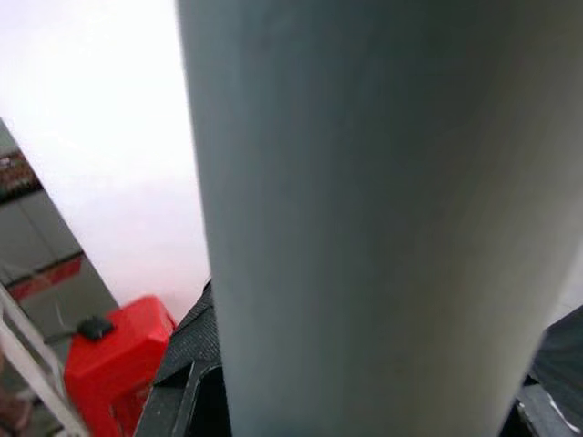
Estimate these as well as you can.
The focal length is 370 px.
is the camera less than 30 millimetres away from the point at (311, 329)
Nope
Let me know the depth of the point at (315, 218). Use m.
Approximately 0.053 metres
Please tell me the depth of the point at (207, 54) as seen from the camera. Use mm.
Approximately 53 millimetres
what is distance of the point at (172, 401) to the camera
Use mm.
Approximately 63 millimetres
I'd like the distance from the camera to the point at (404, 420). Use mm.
Approximately 62 millimetres
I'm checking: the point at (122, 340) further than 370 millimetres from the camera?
Yep
